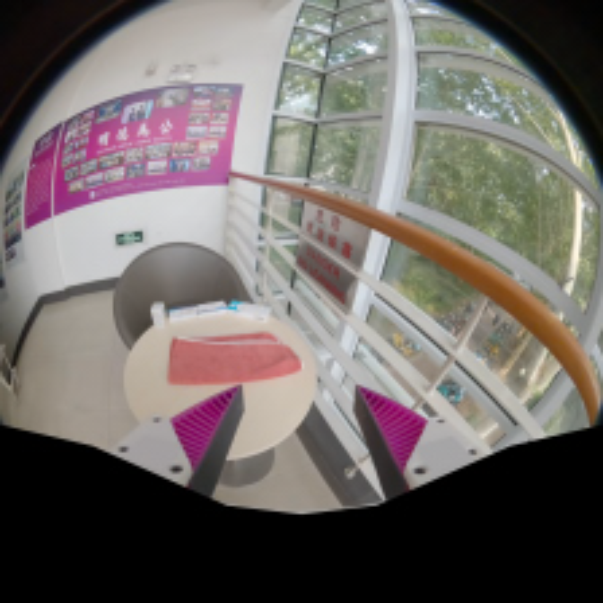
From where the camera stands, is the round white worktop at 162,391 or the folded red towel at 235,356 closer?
round white worktop
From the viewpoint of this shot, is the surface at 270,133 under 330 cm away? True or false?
True
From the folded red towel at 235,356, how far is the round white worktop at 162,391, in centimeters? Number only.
23.9
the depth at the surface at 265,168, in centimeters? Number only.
238.4
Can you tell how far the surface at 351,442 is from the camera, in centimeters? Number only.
82.1
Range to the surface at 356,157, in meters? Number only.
1.907
